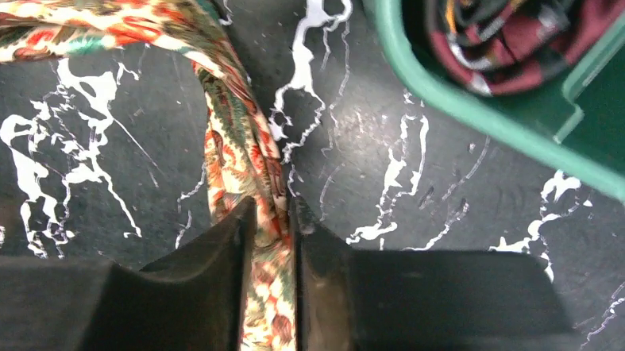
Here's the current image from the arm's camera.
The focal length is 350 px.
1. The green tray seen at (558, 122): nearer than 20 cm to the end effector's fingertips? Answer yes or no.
yes
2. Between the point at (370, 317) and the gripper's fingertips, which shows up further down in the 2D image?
the point at (370, 317)
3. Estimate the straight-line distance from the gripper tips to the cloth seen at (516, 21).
10.6 cm
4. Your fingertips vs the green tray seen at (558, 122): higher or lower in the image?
lower
